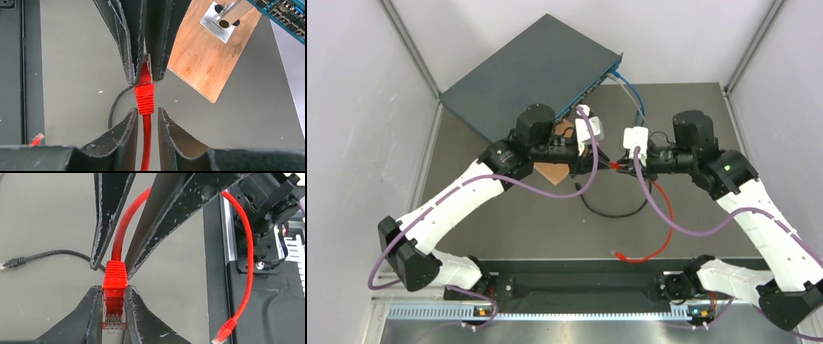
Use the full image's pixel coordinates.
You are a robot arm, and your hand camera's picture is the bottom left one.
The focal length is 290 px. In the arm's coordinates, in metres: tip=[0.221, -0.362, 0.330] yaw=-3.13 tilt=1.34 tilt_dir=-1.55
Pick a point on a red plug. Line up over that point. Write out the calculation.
Red plug: pixel (115, 281)
Spot straight below the gripper: (113, 293)
Error right in the picture ≈ 0.000 m
Error up in the picture ≈ 0.006 m
Picture right, in the arm's axes = (cos(yaw), sin(yaw)) = (cos(-3.13), sin(-3.13)) = (-1.000, -0.012)
Picture up, in the arm's axes = (-sin(yaw), cos(yaw)) = (0.012, -1.000)
Move = error right × picture right + error up × picture up = 0.000 × (-1.000, -0.012) + 0.006 × (0.012, -1.000) = (0.000, -0.006) m
Target = tip + move = (0.221, -0.362) + (0.000, -0.006) = (0.221, -0.368) m
Length of the move = √(0.000² + (-0.006)²) = 0.006 m
Already lined up (within 0.02 m)? 0.006 < 0.02, so yes
